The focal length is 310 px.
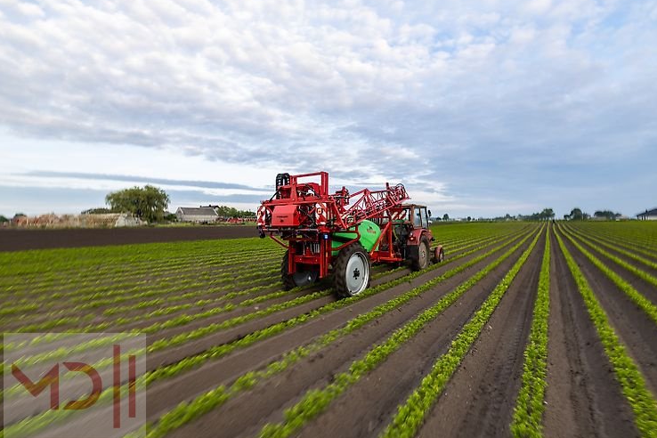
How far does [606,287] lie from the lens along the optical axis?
29.3ft

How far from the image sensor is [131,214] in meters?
60.7

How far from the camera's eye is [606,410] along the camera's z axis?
3256 millimetres

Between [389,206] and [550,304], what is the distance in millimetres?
5400

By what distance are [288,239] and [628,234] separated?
44215 millimetres

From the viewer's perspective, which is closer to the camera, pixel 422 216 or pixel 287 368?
pixel 287 368

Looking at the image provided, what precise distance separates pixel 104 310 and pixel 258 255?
9204 millimetres

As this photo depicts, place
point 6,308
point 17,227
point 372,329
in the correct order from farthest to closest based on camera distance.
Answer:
point 17,227 > point 6,308 > point 372,329

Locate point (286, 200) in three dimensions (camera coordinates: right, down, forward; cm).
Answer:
(-102, -43, 764)

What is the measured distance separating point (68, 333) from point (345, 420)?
5.31m

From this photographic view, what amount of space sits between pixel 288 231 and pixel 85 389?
4.72 m

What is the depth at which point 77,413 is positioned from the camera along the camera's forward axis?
3297 millimetres

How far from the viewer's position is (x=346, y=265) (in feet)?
24.4

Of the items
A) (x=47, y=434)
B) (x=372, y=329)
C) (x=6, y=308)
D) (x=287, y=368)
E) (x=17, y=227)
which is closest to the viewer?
(x=47, y=434)

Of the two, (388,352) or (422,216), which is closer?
(388,352)

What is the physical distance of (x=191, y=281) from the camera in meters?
9.67

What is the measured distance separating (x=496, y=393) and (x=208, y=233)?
34.5 meters

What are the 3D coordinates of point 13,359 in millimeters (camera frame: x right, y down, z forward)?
(-4486, 2013, 4538)

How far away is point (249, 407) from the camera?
3.33m

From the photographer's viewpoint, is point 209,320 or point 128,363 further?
point 209,320

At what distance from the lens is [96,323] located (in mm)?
6065

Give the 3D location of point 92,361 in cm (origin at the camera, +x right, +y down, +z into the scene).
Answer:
(-333, 203, 444)

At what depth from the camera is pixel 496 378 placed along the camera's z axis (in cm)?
392
